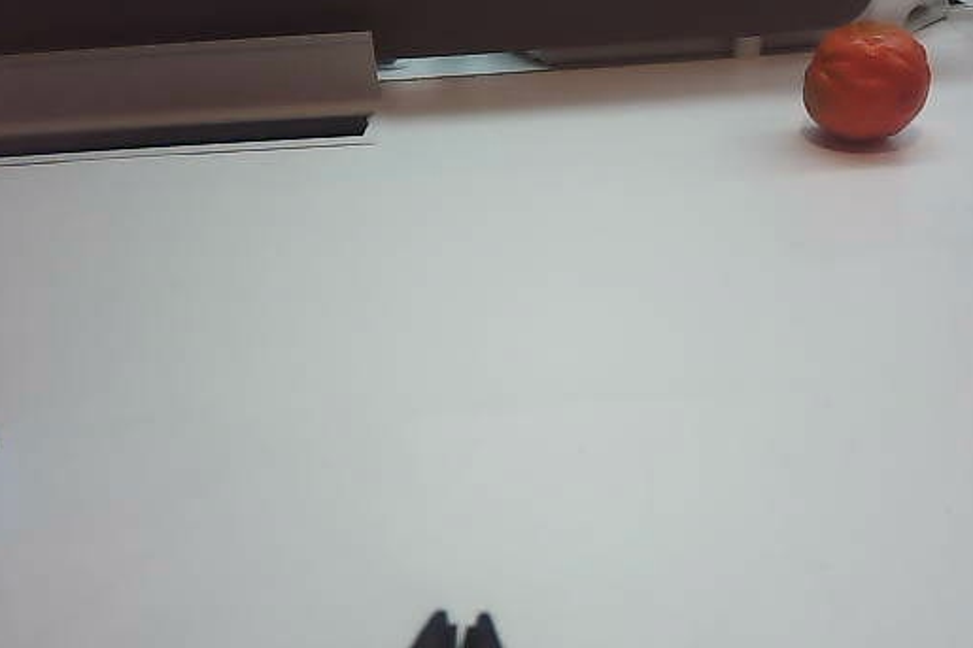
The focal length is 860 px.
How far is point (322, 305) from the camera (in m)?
0.446
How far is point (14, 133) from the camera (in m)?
0.712
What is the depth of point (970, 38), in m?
0.776
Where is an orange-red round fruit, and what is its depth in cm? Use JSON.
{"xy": [866, 76], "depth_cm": 54.1}
